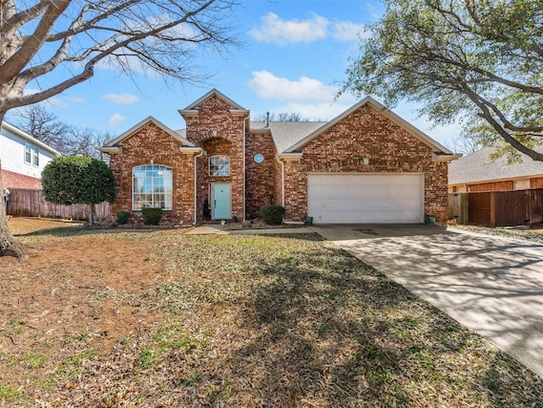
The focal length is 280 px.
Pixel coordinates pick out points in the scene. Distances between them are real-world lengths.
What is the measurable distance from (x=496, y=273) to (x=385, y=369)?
14.9ft

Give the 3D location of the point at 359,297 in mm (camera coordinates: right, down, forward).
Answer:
(1297, 1389, 4150)

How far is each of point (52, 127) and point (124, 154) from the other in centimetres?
2868

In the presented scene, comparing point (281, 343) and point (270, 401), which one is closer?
point (270, 401)

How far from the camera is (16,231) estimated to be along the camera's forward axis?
11.1 meters

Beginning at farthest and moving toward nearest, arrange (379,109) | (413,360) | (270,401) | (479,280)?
(379,109) → (479,280) → (413,360) → (270,401)

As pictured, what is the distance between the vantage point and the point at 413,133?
1270 cm

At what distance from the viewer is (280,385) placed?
7.44ft

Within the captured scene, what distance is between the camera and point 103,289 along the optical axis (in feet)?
13.3

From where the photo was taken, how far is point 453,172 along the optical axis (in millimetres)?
23366

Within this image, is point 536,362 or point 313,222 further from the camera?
point 313,222

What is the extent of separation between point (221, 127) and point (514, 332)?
45.1ft

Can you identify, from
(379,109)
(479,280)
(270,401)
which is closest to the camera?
(270,401)

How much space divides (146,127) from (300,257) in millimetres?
10423

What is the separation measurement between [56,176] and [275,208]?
31.9 feet

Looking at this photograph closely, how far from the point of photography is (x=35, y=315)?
10.4ft

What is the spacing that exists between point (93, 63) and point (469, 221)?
18.5 m

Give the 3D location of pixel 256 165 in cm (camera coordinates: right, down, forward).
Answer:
(-94, -229, 1651)

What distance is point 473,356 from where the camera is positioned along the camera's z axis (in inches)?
111

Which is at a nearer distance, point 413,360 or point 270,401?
point 270,401

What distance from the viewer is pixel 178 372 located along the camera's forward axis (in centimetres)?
237

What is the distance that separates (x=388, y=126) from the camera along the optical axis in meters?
12.6

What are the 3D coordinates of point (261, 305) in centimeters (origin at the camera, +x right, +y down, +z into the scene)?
(-14, 137, 374)
